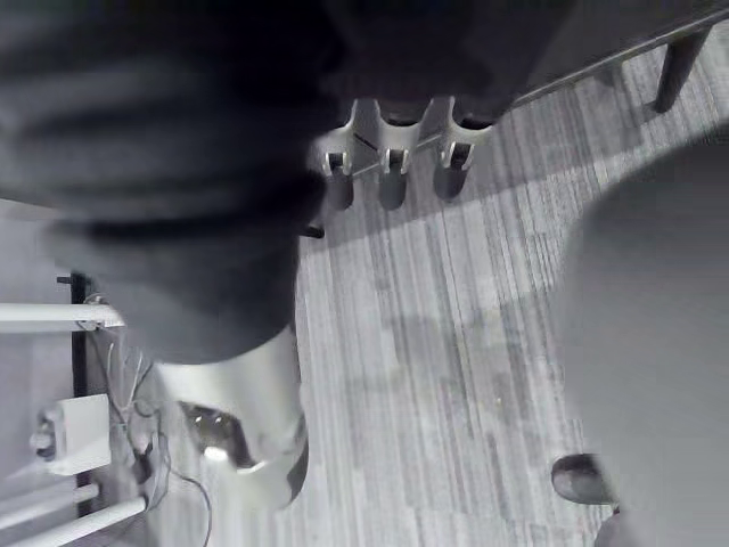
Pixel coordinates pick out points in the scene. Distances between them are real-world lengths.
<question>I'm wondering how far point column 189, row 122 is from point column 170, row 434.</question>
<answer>approx. 137.9 centimetres</answer>
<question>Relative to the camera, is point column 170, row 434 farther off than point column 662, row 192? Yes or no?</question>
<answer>yes</answer>
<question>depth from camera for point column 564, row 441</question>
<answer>approx. 55.8 centimetres</answer>
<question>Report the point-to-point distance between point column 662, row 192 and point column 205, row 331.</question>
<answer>approx. 9.2 centimetres</answer>
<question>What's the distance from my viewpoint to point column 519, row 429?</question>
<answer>approx. 59.8 centimetres</answer>
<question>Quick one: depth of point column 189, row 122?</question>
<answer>approx. 4.8 centimetres</answer>
